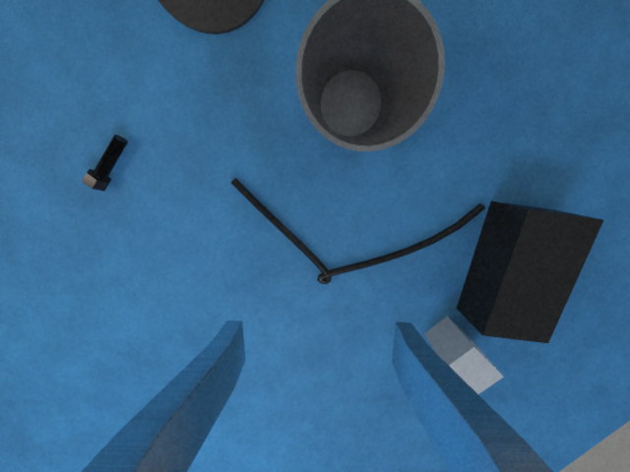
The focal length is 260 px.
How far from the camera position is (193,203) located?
22.8 centimetres

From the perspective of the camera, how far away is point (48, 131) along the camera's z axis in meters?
0.21

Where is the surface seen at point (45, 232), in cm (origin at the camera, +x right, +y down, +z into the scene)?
(-24.3, -0.3, 23.5)

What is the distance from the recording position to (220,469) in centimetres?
31.8

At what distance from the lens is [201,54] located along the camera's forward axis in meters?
0.20

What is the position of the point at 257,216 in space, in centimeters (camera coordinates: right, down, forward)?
(-5.1, -1.7, 23.1)

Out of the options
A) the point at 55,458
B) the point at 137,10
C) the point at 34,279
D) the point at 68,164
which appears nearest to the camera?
the point at 137,10

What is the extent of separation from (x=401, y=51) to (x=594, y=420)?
17.25 inches

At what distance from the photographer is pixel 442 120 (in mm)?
209

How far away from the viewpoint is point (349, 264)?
9.58 inches

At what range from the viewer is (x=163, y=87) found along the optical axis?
0.20 meters

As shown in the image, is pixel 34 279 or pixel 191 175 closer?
pixel 191 175

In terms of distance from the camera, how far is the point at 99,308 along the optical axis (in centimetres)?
25.7

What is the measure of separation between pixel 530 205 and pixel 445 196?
0.07 meters

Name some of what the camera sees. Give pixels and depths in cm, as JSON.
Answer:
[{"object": "cup", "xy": [369, 71], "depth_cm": 19.1}, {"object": "bolt", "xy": [105, 164], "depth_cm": 20.7}, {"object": "block", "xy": [463, 355], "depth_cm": 21.7}]

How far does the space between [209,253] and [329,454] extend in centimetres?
28.0

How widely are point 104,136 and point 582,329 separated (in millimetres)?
478

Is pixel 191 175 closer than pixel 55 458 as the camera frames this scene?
Yes
